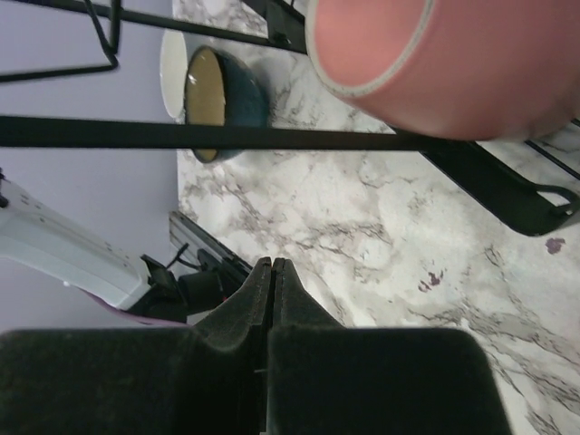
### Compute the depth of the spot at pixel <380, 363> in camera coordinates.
3.2 cm

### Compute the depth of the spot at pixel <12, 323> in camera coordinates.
66.4 cm

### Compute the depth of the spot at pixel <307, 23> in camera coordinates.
12.9 cm

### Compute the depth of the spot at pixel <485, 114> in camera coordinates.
12.0 cm

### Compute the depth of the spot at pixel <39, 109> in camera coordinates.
60.8 cm

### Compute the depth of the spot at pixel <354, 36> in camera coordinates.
11.1 cm

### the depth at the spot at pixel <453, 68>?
10.0 cm

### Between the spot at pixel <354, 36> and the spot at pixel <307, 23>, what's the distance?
2.8 cm

